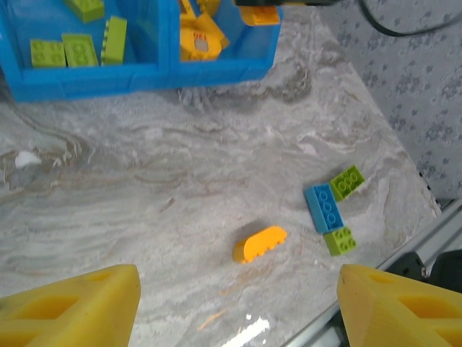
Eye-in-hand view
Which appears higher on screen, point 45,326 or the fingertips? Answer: The fingertips
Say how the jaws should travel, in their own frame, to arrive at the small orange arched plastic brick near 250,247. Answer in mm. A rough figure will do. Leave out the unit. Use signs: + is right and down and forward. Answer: (+15, +136, +178)
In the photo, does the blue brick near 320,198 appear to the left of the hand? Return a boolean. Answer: False
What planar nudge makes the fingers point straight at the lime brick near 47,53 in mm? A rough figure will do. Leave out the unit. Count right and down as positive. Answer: (-210, -58)
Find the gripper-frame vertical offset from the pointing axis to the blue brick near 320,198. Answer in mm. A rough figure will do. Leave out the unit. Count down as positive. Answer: +126
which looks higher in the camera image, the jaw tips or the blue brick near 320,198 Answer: The blue brick near 320,198
